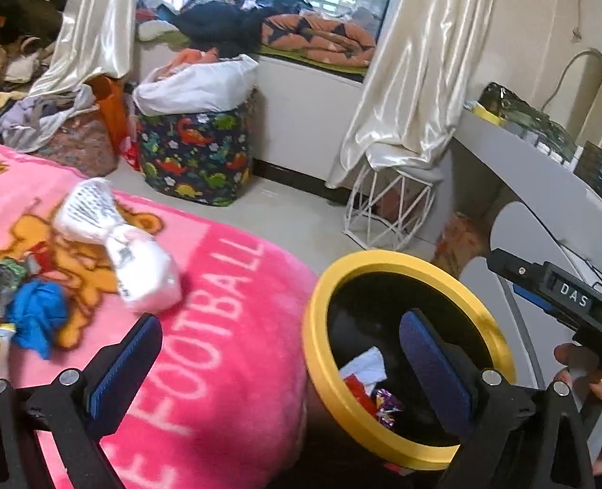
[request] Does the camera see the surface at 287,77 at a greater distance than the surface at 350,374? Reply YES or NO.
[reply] YES
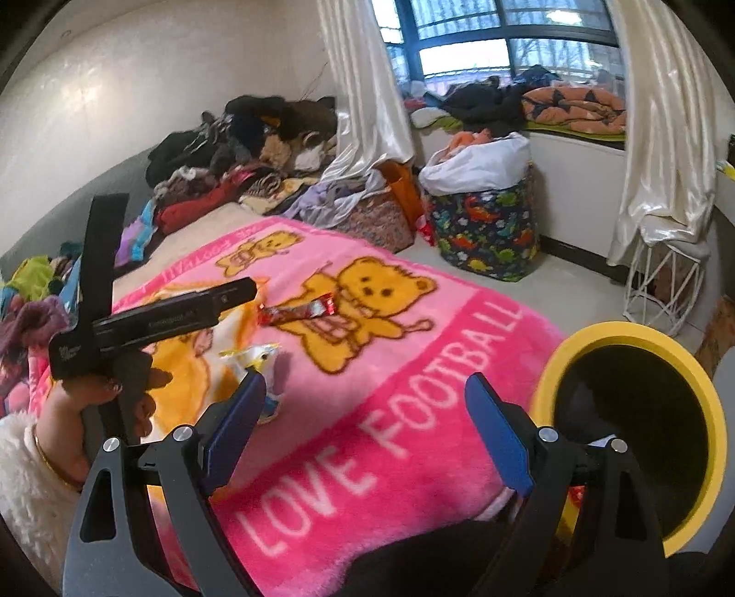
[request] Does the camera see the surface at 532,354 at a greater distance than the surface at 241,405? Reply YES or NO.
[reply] YES
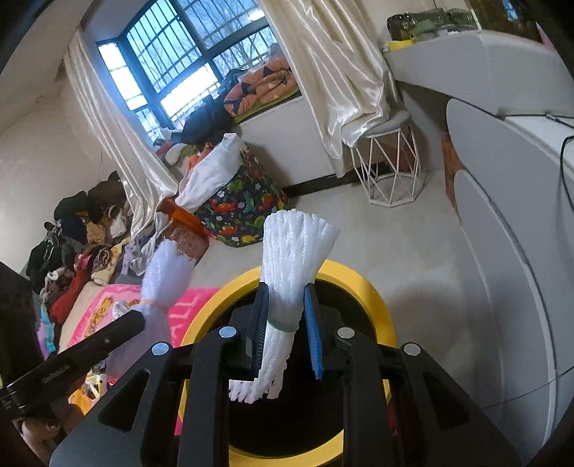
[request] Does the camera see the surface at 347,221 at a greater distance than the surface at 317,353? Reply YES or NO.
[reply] YES
